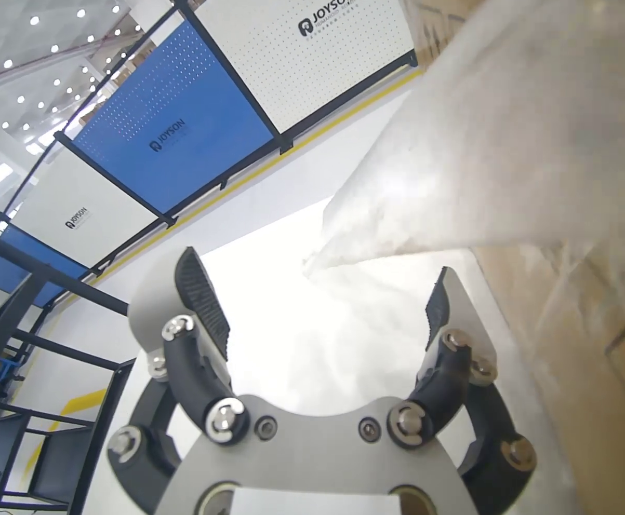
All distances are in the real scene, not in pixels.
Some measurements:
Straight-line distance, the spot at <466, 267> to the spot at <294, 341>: 150 mm.
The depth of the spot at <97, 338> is 1811 mm.
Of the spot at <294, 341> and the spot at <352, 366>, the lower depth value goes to the spot at <352, 366>.
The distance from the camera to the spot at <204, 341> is 86 mm.
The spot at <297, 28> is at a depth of 1566 mm.
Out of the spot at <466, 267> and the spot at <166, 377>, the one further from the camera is the spot at <466, 267>.
